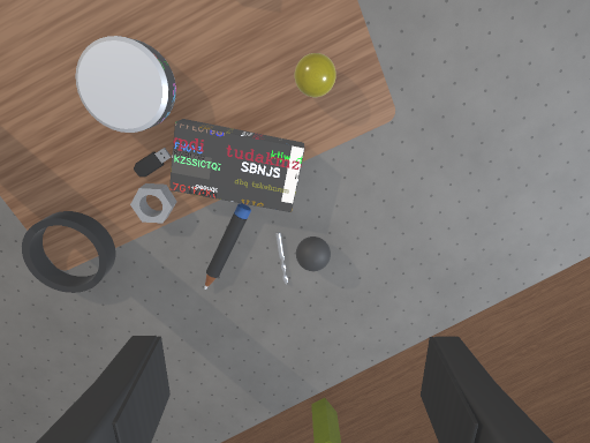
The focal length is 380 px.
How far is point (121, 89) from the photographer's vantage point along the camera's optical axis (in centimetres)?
34.8

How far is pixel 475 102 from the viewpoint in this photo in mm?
391

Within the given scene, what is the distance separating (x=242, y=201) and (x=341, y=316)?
20.5 cm

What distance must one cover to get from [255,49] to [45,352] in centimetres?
46.6

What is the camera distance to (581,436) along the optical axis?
1.742 metres

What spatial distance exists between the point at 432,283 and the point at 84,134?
0.434m

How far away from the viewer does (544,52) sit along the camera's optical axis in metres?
0.375

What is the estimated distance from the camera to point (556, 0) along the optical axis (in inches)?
14.14

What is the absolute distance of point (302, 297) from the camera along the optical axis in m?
0.472

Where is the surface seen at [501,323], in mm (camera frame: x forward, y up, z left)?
(1510, -410, -833)

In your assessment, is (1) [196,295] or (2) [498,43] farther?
(1) [196,295]

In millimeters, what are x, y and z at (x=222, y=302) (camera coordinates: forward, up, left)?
(473, -102, 91)

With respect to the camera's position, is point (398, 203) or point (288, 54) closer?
point (288, 54)

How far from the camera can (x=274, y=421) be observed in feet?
5.503

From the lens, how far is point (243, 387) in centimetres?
52.2
